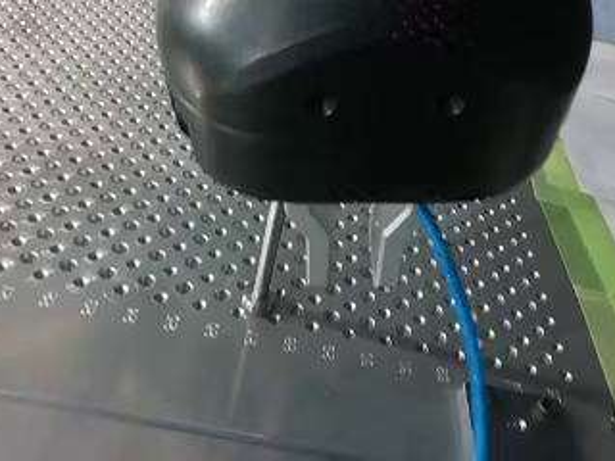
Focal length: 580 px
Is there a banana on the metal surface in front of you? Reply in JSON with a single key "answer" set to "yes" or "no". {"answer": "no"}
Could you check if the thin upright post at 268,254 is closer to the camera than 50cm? yep
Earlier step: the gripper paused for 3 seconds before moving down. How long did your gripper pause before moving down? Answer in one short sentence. The gripper paused for 3 seconds.
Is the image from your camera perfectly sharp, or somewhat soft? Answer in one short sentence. The image is somewhat soft and lacks fine detail.
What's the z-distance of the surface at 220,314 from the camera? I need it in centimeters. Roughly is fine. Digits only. 30
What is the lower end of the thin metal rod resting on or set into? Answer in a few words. the metal surface full of holes
